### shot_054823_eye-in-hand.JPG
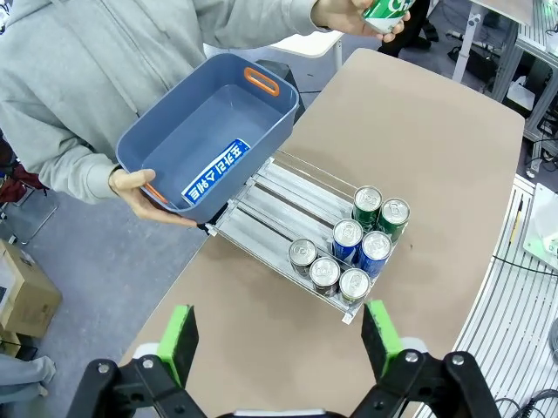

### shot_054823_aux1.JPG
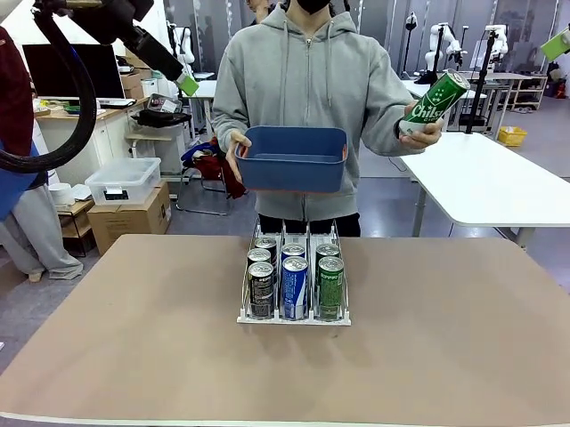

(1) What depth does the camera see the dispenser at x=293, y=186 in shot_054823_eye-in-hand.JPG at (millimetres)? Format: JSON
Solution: {"value_mm": 739}
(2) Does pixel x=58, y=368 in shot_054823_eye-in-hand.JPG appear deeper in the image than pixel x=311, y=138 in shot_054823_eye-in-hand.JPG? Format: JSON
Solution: {"value": true}
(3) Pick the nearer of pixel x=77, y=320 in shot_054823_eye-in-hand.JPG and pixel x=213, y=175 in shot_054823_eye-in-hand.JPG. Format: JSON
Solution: {"value": "pixel x=213, y=175 in shot_054823_eye-in-hand.JPG"}
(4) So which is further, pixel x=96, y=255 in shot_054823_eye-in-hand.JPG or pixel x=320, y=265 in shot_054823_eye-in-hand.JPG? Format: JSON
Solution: {"value": "pixel x=96, y=255 in shot_054823_eye-in-hand.JPG"}
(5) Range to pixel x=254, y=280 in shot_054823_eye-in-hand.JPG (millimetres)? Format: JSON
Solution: {"value_mm": 664}
